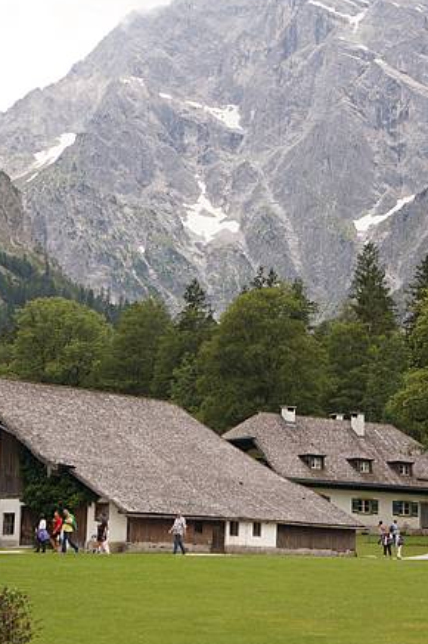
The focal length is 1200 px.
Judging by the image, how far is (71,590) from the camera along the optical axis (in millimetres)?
36255

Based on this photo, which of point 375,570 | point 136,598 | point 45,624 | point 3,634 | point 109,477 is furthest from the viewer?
point 109,477

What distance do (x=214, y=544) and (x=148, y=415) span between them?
11540mm

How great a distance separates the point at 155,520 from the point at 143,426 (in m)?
10.3

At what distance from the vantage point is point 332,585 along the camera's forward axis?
41.5m

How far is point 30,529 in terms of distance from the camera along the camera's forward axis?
61048 millimetres

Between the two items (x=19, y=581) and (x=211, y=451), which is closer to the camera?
(x=19, y=581)

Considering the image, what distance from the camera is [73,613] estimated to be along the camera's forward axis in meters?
31.8

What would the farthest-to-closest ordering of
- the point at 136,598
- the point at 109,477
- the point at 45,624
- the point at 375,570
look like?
the point at 109,477
the point at 375,570
the point at 136,598
the point at 45,624

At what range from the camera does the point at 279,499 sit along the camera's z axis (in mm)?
65436

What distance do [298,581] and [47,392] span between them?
2749 centimetres

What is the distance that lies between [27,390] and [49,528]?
9.45 meters

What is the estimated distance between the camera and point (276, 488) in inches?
2657

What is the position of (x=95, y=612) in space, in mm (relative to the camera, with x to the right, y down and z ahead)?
(-3154, 7702, 32227)

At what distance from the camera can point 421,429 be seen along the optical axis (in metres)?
73.8

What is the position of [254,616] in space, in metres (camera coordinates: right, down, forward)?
(1.10, 7.94, 32.64)

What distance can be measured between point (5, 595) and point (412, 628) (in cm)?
1242

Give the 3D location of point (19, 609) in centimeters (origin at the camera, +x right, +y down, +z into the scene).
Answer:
(-388, 575, 2431)

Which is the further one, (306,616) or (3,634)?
(306,616)

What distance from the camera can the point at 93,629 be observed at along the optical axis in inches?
1159

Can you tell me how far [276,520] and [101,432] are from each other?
10463 mm

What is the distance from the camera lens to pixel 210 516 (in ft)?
195
